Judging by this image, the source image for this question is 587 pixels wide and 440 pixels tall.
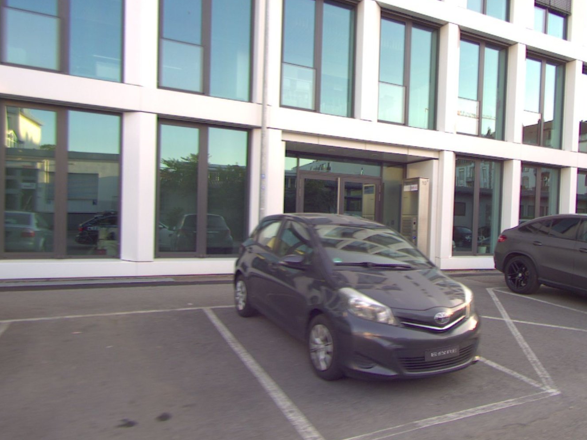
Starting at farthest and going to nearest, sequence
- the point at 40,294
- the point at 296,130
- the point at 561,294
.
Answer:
the point at 296,130 > the point at 561,294 > the point at 40,294

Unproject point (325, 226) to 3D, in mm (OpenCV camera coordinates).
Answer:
(378, 68, 5070)

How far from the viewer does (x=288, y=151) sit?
1198 cm

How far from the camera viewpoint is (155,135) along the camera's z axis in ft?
31.2

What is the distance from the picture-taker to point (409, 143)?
11530 mm

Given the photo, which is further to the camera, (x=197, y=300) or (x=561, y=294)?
(x=561, y=294)

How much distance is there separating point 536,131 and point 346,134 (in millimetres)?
7268

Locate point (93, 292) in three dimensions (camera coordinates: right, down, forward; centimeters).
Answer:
(-330, 117, 759)

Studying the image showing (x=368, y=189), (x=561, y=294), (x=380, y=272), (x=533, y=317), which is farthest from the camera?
(x=368, y=189)

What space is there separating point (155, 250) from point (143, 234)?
1.93 ft

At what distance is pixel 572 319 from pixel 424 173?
6360 millimetres

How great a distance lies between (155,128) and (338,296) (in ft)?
23.3

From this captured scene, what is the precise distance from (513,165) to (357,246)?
9.32 m

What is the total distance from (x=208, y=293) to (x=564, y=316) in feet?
19.5

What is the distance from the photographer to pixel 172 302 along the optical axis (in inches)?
275

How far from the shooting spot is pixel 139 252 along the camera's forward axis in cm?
916

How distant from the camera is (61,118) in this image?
9.02 meters

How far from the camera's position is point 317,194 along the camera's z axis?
33.0 meters

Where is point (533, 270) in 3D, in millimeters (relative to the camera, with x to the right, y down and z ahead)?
(4862, 971, 8463)

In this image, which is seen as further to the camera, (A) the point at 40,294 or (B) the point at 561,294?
(B) the point at 561,294

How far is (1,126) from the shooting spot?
8.68m

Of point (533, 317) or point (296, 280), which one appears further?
point (533, 317)

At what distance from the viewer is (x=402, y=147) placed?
1177 cm
